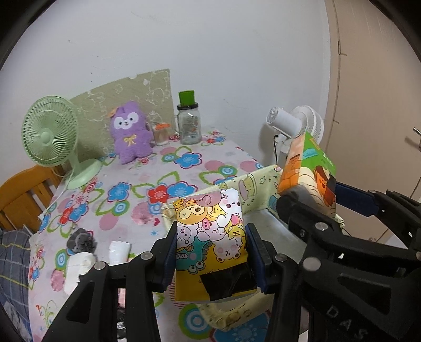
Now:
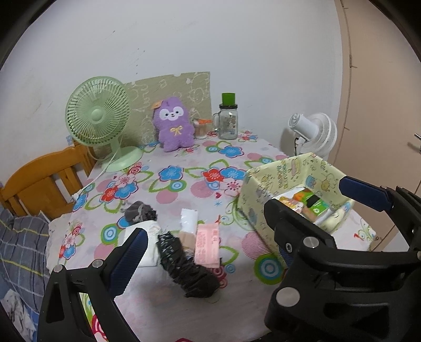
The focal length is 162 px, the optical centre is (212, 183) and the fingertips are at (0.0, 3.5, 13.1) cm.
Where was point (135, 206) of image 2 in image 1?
[74, 236]
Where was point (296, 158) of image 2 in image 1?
[247, 178]
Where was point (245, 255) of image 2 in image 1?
[170, 301]
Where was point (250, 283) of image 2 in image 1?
[172, 334]
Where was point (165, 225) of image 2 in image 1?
[102, 255]
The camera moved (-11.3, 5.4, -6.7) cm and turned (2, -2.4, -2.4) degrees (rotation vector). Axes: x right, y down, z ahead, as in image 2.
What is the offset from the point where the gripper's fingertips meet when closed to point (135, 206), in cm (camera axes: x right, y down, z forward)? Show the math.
Match in image 1: (74, 236)
Lens distortion: too large to triangulate
Depth ≈ 29.6 cm
Right of the camera ≈ -15.4 cm
Down from the camera ≈ 4.6 cm
From the fingertips = (right, down, depth) − fingertips = (-15.4, 4.6, 29.6) − (0.0, 3.5, 13.1) = (-15.4, 1.1, 16.5) cm
Would the fingertips close on that exact spot? no
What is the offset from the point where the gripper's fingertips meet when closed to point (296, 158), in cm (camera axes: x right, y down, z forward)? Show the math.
Match in image 1: (247, 178)
Lens distortion: too large to triangulate
Depth ≈ 30.2 cm
Right of the camera ≈ 17.6 cm
Down from the camera ≈ -5.2 cm
From the fingertips = (right, down, depth) − fingertips = (17.6, -5.2, 30.2) − (0.0, 3.5, 13.1) = (17.6, -8.7, 17.1) cm
Would the fingertips close on that exact spot? no
